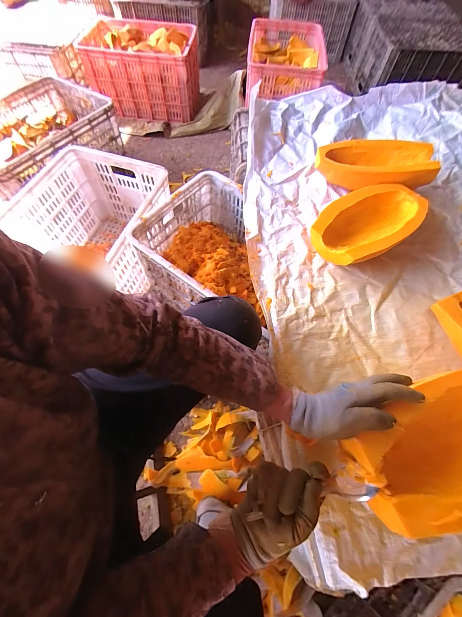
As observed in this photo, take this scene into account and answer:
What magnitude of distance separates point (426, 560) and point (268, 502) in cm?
24.5

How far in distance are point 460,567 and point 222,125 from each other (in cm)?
162.9

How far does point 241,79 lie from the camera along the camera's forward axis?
1352mm

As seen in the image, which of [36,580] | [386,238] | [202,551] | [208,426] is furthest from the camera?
[208,426]

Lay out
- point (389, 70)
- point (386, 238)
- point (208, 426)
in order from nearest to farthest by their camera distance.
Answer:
1. point (386, 238)
2. point (208, 426)
3. point (389, 70)

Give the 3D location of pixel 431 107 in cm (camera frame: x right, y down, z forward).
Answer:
(60.6, -60.5, 79.9)

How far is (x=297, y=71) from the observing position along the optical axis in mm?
1219

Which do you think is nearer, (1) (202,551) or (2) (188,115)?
(1) (202,551)

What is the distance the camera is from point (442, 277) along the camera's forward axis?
1.845 ft

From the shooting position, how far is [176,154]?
129.0 cm

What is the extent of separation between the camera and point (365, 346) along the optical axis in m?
0.49

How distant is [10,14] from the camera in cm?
146.8

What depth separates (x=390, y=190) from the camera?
1.960ft

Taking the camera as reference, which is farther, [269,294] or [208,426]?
[208,426]

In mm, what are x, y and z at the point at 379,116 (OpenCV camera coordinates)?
(464, -600, 830)

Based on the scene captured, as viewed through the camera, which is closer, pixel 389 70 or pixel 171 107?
pixel 171 107

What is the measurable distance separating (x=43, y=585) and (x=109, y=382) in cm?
22.7

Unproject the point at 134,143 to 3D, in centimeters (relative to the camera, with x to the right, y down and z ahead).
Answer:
(-48.6, -83.0, 133.3)

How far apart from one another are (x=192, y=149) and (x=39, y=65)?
64.6cm

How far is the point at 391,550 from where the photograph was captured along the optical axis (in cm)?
36.0

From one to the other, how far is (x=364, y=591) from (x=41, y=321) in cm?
47.8

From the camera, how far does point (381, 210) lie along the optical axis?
59.8 centimetres

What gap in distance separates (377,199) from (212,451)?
0.73 metres
